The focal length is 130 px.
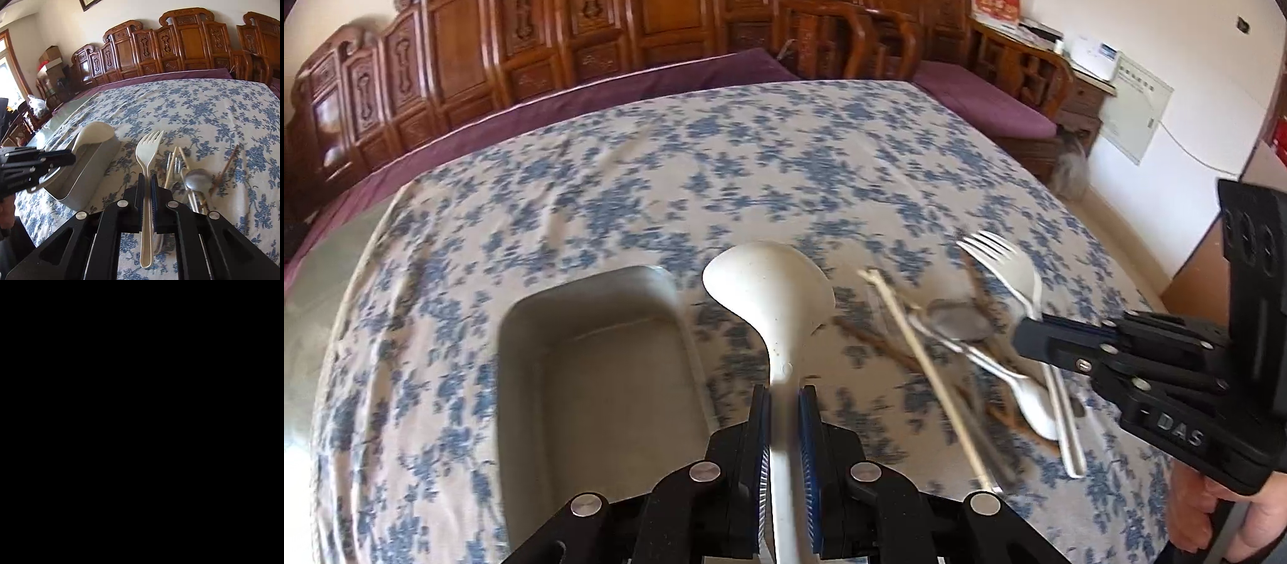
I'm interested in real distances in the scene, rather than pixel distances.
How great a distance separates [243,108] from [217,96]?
0.108 meters

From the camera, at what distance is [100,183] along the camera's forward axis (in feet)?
0.861

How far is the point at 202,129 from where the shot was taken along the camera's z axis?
0.936 feet

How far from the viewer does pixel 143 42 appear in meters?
1.086

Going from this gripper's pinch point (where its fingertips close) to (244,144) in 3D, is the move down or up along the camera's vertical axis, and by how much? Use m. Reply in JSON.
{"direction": "up", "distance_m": 0.035}

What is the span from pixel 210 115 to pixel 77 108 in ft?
2.385

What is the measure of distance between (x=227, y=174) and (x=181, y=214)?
0.576 feet

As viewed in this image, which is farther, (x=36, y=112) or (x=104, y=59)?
(x=36, y=112)

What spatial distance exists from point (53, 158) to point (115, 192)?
0.446 feet

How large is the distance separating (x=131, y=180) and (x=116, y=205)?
0.573ft

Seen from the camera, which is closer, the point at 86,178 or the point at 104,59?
the point at 86,178

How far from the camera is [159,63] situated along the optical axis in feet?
3.728

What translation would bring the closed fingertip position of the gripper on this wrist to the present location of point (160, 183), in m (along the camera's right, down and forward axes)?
(0.028, 0.034, 0.096)

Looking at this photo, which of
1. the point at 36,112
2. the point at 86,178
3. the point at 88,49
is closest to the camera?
the point at 86,178

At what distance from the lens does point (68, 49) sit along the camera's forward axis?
150.0cm

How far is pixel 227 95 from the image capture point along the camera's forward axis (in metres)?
0.369

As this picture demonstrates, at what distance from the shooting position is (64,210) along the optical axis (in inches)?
9.15

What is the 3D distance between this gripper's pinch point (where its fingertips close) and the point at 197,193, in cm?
10.9

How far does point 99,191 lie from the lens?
0.813 feet

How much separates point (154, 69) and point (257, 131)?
1.202 m

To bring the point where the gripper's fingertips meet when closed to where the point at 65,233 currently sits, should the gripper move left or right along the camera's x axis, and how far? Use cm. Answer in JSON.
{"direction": "left", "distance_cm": 5.0}

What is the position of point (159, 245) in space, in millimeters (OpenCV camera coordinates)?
(25, 149, 142)

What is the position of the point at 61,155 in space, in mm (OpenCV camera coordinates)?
(-107, 19, 157)

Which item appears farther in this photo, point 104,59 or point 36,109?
point 36,109

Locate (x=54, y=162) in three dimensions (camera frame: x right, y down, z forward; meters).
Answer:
(-0.111, 0.028, 0.143)

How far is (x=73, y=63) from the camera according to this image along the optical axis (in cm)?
160.3

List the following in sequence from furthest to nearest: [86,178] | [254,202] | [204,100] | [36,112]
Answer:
[36,112], [204,100], [86,178], [254,202]
